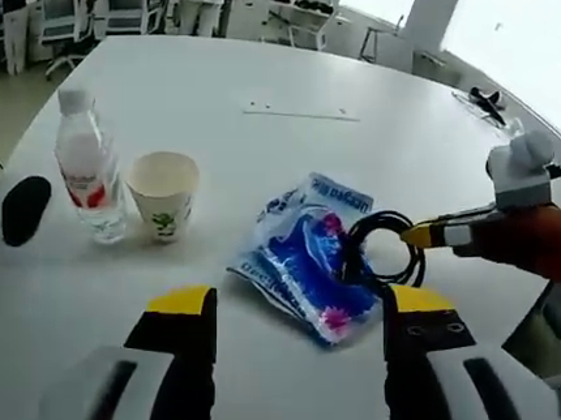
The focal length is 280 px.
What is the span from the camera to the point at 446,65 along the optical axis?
77.14 inches

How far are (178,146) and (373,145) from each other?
387 mm

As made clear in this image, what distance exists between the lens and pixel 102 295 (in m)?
0.22

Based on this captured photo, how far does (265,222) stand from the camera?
12.86 inches

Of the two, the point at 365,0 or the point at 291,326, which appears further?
the point at 365,0

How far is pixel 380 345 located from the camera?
0.26m

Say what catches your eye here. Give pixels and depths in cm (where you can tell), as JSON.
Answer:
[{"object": "clear water bottle", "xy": [88, 166]}, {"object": "worktop", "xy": [305, 158], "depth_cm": 45.4}, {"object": "blue packet", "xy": [299, 257], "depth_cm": 28.3}]

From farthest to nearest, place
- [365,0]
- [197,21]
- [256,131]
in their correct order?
[365,0]
[197,21]
[256,131]

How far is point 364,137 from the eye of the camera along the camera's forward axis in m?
0.56

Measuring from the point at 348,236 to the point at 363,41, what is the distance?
12.122 feet

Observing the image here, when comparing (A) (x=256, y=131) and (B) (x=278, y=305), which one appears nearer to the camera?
(B) (x=278, y=305)

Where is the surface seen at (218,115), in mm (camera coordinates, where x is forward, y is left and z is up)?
(488, 119, 175)

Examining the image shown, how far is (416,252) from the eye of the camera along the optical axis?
321mm

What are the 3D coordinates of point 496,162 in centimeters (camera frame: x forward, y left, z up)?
(20.0, -20.5, 3.8)

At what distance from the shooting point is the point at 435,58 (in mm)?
2216

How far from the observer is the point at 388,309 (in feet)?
0.31

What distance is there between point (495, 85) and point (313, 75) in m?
2.18

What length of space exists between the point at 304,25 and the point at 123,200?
355.3 cm
